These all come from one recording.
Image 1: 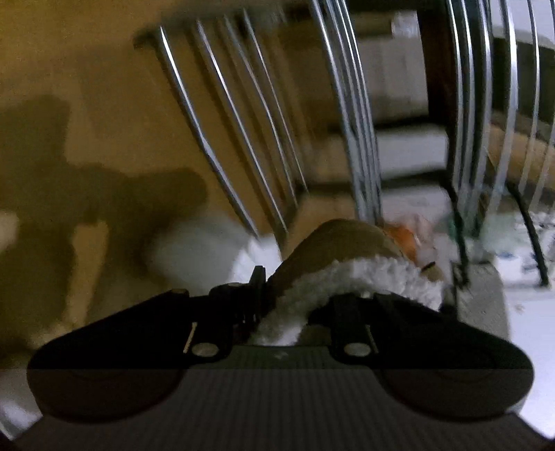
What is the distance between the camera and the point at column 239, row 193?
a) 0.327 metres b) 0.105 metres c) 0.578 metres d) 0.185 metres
a
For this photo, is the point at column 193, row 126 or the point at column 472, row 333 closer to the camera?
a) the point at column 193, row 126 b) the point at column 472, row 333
b
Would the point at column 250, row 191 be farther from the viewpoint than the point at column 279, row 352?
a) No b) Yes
b
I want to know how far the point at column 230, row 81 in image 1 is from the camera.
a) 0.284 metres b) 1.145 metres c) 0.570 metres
a
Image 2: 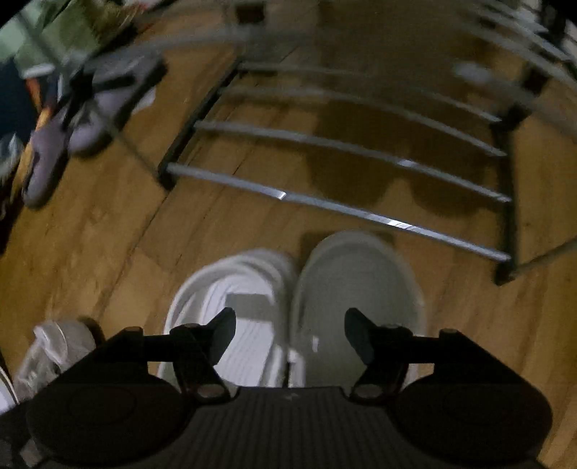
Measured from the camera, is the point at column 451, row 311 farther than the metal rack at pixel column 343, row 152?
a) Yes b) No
b
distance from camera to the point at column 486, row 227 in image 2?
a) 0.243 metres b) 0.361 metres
a
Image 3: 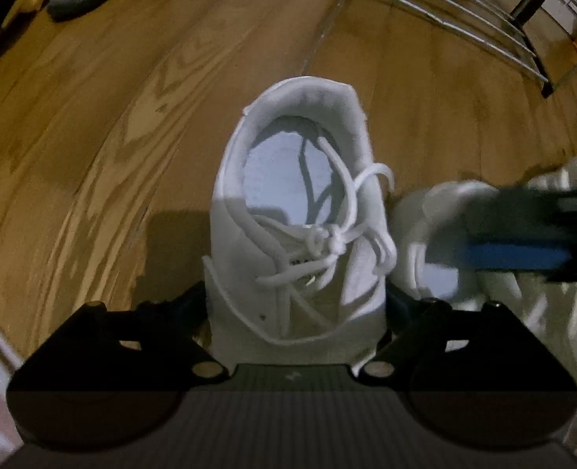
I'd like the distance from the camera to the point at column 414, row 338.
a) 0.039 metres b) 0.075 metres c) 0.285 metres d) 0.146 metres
b
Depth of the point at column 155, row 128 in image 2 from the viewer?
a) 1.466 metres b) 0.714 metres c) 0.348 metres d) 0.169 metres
c
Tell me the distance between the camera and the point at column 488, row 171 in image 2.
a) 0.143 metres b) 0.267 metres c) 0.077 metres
b
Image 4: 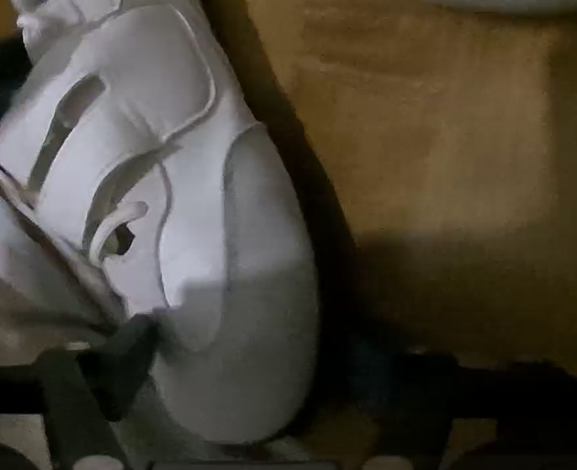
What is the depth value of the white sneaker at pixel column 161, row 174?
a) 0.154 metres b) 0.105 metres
a
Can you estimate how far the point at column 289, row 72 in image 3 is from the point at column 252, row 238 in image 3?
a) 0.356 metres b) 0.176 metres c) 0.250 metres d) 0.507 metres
b
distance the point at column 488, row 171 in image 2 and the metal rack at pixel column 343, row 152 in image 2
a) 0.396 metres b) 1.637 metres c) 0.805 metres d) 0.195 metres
d
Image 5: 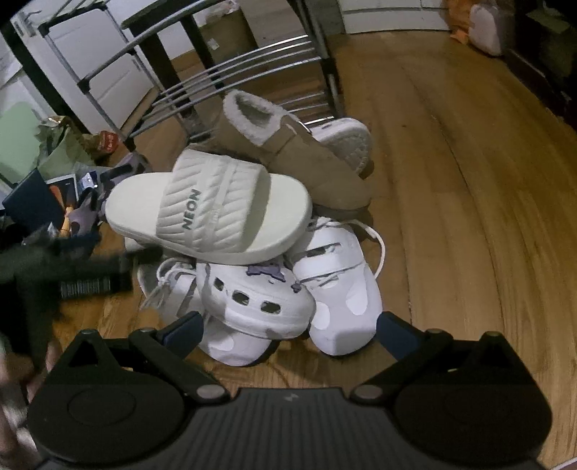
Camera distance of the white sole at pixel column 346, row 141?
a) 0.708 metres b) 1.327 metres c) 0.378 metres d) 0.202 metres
c
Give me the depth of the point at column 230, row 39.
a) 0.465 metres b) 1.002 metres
b
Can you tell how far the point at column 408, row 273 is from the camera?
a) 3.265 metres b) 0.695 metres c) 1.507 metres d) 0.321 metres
d
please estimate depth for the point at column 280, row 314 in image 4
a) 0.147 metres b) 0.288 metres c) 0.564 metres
a
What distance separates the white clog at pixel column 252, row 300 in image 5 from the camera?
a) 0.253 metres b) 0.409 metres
a
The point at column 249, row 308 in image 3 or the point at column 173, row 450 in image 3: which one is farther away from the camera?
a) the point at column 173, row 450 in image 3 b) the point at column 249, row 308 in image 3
b
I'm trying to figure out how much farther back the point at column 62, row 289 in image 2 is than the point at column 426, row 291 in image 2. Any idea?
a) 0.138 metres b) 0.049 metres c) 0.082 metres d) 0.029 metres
b
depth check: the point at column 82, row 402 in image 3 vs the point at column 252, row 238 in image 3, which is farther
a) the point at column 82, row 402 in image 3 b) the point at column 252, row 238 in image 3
b
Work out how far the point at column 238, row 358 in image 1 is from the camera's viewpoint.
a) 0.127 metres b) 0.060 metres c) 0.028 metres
b
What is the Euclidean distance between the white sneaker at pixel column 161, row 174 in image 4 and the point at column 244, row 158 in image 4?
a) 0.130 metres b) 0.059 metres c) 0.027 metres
c
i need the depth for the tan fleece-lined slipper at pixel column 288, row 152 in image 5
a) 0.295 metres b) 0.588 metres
a
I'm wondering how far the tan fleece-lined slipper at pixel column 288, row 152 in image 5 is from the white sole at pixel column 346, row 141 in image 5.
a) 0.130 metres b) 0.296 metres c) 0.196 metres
a
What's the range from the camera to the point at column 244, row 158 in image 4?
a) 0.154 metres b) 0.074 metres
a
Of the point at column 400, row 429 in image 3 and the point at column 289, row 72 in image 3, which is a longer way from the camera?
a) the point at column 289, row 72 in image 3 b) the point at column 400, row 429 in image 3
a
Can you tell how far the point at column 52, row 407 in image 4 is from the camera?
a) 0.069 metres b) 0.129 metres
a
